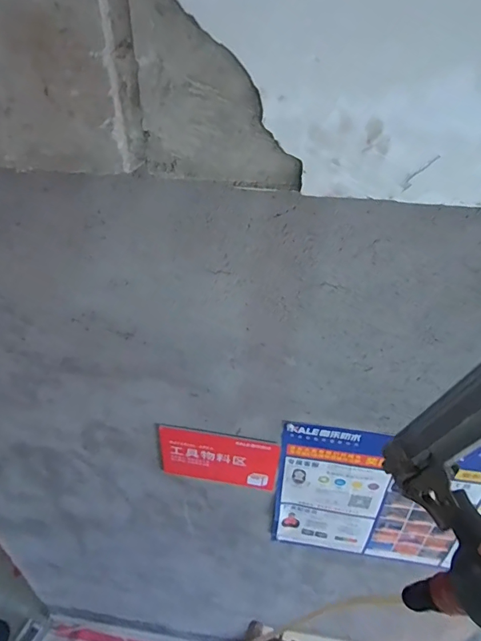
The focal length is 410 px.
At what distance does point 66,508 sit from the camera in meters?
1.34

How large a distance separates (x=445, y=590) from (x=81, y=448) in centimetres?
100.6

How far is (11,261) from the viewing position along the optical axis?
79.3 cm

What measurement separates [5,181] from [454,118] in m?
0.65

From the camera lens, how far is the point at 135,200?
0.67 meters

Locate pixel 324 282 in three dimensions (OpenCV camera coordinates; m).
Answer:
(0.146, -0.066, 0.721)

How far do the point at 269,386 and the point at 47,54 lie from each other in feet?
2.20

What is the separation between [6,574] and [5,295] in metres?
1.98

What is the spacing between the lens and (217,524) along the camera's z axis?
1273 mm

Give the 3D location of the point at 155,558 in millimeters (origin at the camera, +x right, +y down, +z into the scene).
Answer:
(-326, 907, 1573)

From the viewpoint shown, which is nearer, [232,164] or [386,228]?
[232,164]

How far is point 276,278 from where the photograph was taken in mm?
729

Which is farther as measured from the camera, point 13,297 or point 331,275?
point 13,297

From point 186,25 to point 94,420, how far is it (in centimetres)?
89.2

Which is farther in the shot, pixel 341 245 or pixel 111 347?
pixel 111 347

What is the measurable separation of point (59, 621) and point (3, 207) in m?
2.10

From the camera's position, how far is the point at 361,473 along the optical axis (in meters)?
1.01

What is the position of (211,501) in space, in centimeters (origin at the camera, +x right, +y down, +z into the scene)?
(-8.7, 53.2, 121.2)

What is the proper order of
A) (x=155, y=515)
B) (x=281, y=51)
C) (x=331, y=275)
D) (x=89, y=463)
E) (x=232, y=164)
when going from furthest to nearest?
(x=155, y=515)
(x=89, y=463)
(x=331, y=275)
(x=232, y=164)
(x=281, y=51)

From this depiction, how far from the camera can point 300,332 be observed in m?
0.79

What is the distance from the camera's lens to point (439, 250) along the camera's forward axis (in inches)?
25.68

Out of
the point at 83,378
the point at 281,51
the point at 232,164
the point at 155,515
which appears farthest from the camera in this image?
the point at 155,515

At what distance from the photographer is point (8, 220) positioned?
2.368 feet
